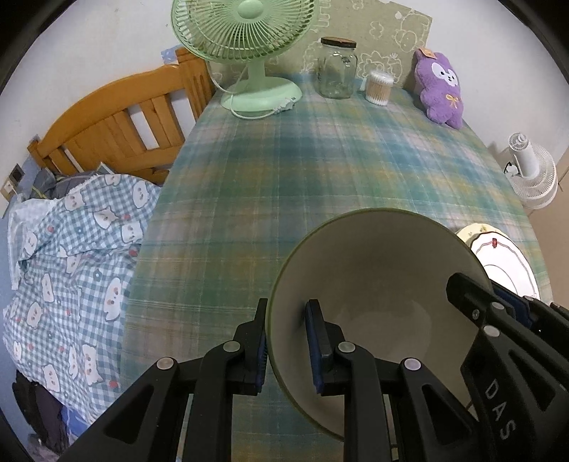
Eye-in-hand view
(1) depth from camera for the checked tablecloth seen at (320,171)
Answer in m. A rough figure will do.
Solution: 0.27 meters
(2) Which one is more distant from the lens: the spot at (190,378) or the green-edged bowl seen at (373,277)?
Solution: the green-edged bowl seen at (373,277)
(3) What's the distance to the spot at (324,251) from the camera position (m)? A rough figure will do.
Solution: 0.13 meters
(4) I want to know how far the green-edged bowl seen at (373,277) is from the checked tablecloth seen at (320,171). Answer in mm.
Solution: 179 millimeters
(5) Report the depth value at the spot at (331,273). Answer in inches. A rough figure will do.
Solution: 5 inches
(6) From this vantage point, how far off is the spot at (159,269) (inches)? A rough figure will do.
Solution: 8 inches
